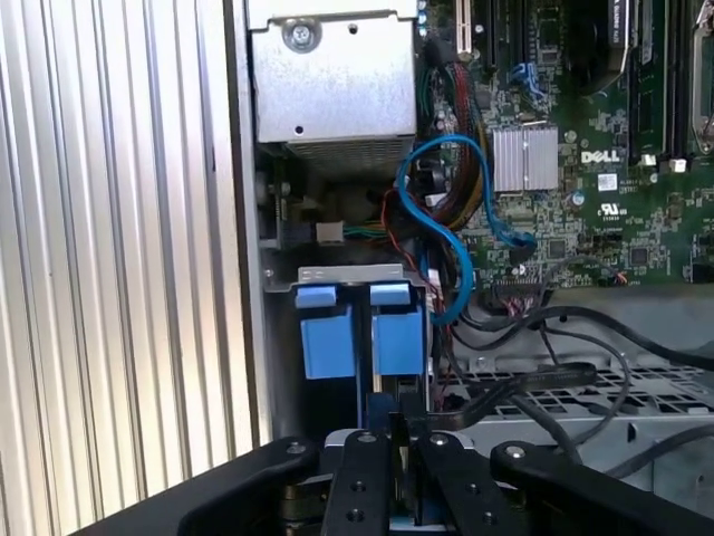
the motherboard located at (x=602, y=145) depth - 30.3 centimetres
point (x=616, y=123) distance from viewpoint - 30.1 centimetres
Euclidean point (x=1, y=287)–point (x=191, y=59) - 24.4 centimetres
